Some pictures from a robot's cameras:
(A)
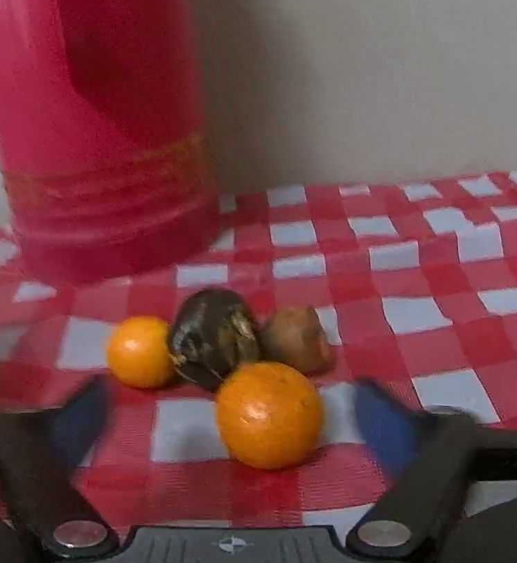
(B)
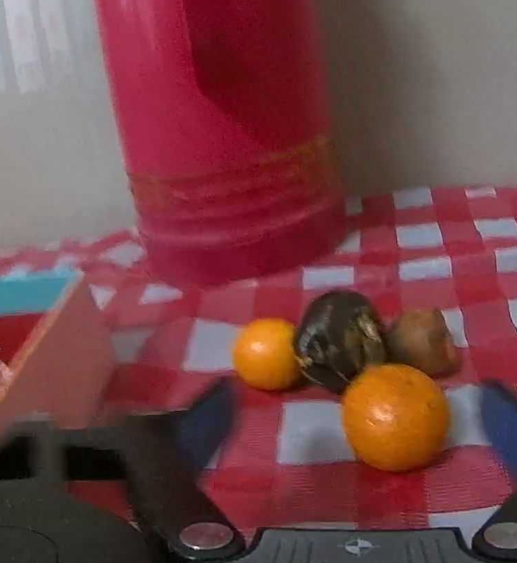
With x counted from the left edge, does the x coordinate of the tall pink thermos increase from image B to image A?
no

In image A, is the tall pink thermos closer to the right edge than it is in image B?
no

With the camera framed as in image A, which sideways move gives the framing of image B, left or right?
left

